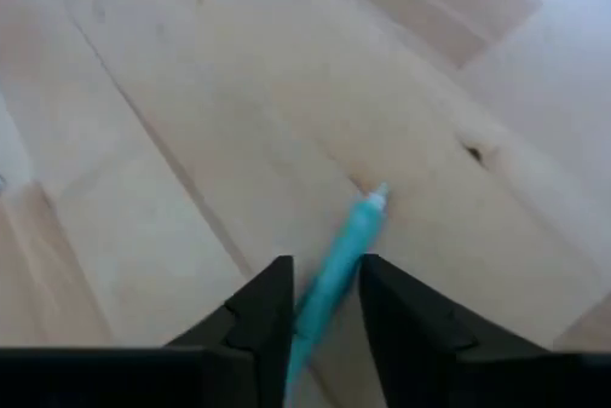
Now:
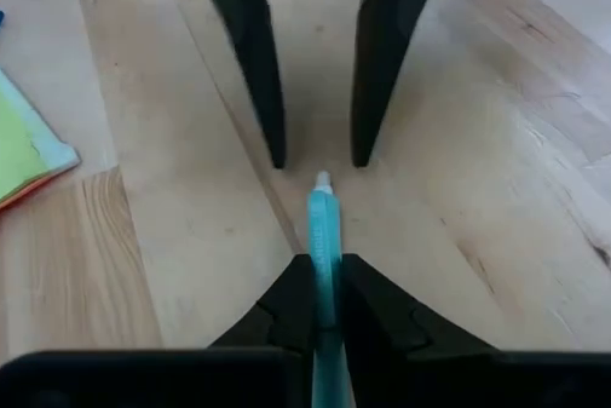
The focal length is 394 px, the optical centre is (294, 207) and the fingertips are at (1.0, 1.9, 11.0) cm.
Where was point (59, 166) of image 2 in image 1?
out of view
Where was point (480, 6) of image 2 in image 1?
out of view
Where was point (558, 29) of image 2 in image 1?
out of view
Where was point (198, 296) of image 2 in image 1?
[136, 281]
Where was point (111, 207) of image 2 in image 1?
[39, 216]
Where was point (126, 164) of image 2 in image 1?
[43, 175]
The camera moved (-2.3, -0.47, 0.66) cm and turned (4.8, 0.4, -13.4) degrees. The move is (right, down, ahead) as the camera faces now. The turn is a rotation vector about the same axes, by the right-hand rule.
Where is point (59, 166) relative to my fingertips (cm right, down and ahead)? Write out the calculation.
Same point in image 1: out of view, so can't triangulate
Depth ~ 10.1 cm
Right of the camera = (x - centre x) * depth / focal length = (59 - 294) * 10.1 / 394 = -6.0 cm
Down from the camera = (y - centre y) * depth / focal length = (166 - 207) * 10.1 / 394 = -1.1 cm
From the fingertips = (right, down, depth) - fingertips = (-6.0, -1.1, 10.1) - (1.0, 1.9, 11.0) = (-7.0, -3.0, -0.9) cm
Between the fingers? no
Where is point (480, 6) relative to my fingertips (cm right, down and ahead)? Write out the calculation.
Same point in image 1: out of view, so can't triangulate
Depth ~ 10.8 cm
Right of the camera = (x - centre x) * depth / focal length = (480 - 294) * 10.8 / 394 = 5.1 cm
Down from the camera = (y - centre y) * depth / focal length = (6 - 207) * 10.8 / 394 = -5.5 cm
From the fingertips = (right, down, depth) - fingertips = (5.1, -5.5, 10.8) - (1.0, 1.9, 11.0) = (4.1, -7.4, -0.2) cm
Between the fingers? no
